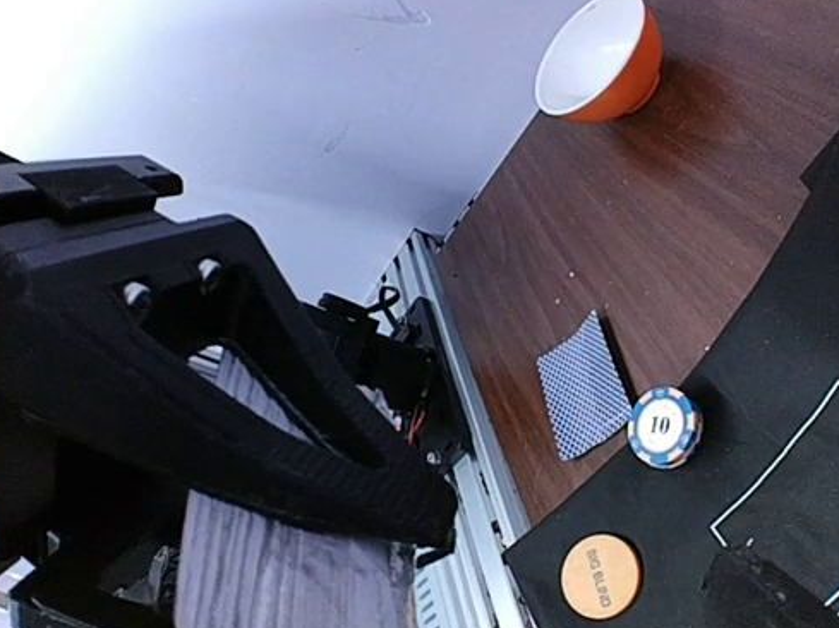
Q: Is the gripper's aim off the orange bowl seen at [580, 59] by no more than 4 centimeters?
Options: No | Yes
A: No
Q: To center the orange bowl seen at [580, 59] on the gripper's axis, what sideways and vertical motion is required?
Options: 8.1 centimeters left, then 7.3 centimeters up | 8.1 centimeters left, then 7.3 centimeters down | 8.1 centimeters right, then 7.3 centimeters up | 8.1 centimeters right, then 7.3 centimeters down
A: 8.1 centimeters right, then 7.3 centimeters up
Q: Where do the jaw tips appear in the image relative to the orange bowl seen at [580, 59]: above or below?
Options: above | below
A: below
